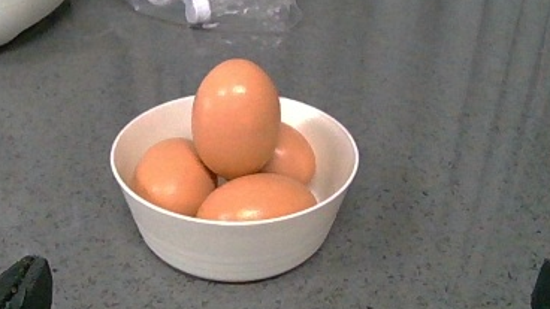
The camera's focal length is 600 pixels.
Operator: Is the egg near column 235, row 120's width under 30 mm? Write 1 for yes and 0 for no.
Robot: 0
